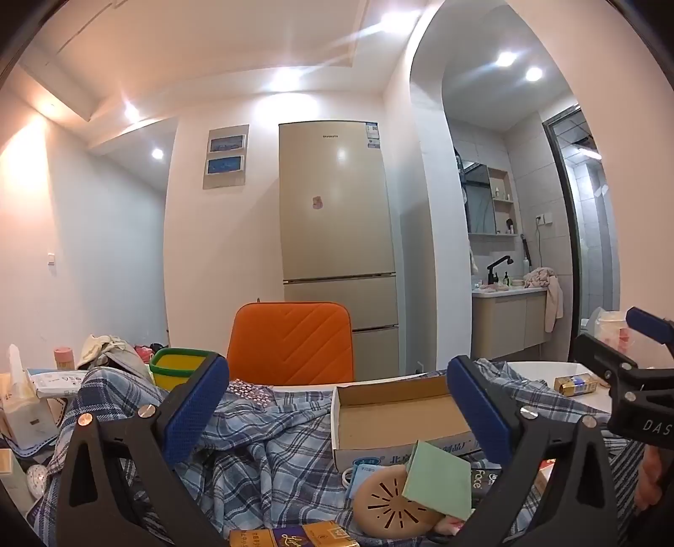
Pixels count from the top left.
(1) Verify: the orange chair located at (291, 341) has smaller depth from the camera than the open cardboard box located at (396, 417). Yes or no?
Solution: No
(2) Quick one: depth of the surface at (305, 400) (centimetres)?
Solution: Depth: 44.9 centimetres.
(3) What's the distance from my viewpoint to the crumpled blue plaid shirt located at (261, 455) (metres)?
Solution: 0.251 metres or so.
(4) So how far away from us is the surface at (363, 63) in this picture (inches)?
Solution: It's about 53.6 inches away.
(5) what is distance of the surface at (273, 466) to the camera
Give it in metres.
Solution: Around 0.247 metres.
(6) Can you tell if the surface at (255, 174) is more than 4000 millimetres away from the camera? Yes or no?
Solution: No
